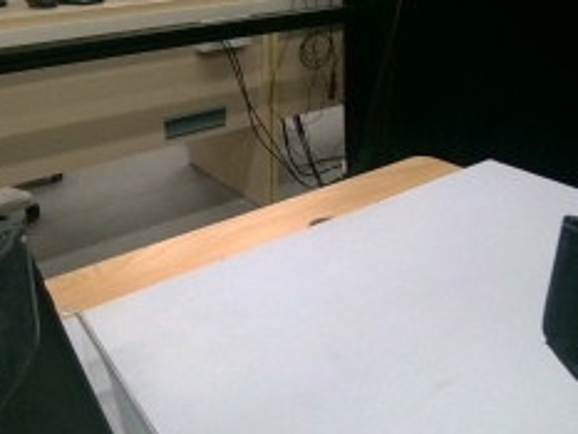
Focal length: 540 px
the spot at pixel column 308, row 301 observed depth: 0.44 metres
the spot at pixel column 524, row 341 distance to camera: 0.41 metres
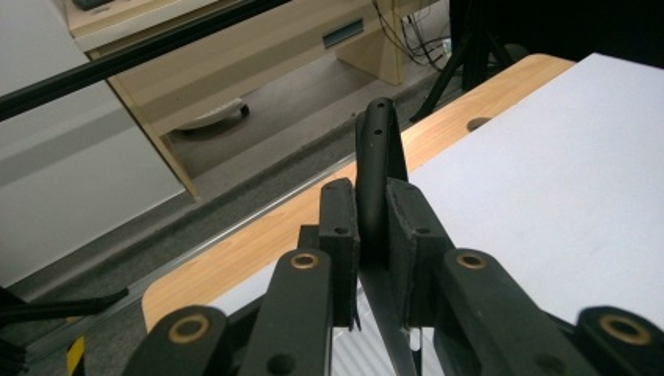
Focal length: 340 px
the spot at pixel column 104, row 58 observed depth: 0.81 metres
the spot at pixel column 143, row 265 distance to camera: 1.30 metres
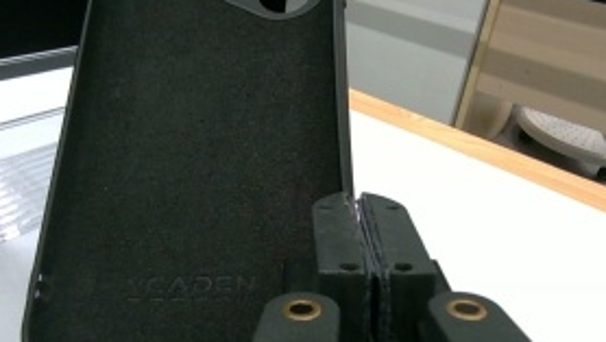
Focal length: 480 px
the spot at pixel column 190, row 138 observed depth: 0.15 metres
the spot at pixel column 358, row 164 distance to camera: 0.41 metres
